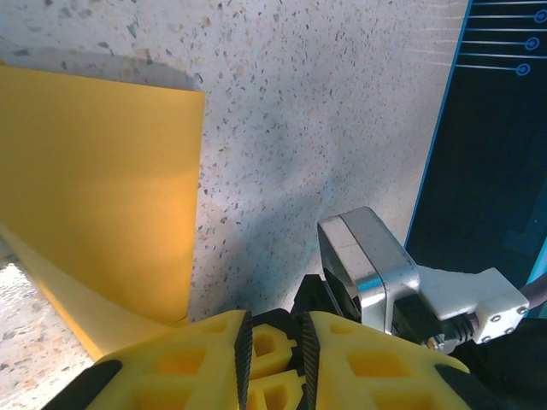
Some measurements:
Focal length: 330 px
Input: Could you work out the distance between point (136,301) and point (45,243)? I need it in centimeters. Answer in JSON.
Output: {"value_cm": 4.4}
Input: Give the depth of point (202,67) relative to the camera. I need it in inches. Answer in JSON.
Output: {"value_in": 4.9}
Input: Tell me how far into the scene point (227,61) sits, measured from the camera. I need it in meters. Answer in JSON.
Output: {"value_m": 0.132}
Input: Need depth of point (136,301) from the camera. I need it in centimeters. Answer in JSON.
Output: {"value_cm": 12.6}
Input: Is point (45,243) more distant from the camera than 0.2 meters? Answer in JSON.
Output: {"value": false}
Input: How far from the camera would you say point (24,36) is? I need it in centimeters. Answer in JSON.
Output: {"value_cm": 7.8}
